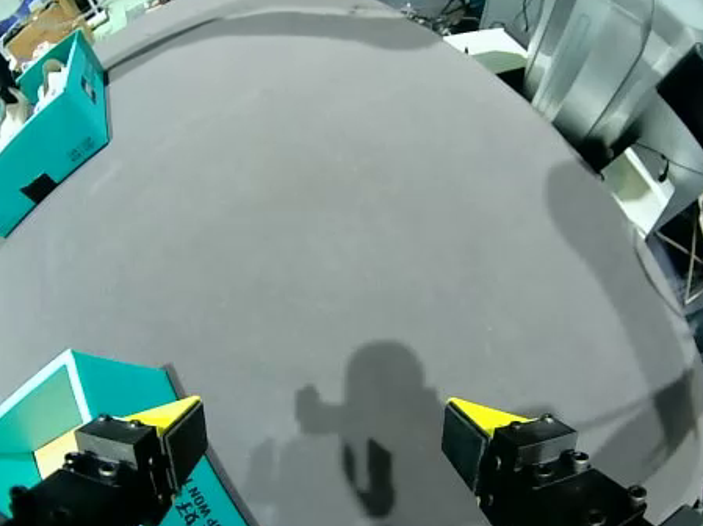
1. What is the distance between the camera and the surface at <447, 121>?
410 millimetres
2. Need to know the nearer one: the surface at <288, 82> or the surface at <569, 450>.
the surface at <569, 450>
3. Of the surface at <115, 497> and the surface at <329, 207>, which has the smaller depth?
the surface at <115, 497>
4. How much distance separates the camera from the surface at <276, 116>?
416 millimetres
5. Quick one: depth of the surface at <72, 147>?
369 millimetres
6. Please estimate how far the surface at <115, 497> lies from the surface at <72, 147>.
571 millimetres
7. What's the 3D distance the surface at <276, 116> to the surface at <569, 450>?
461 millimetres
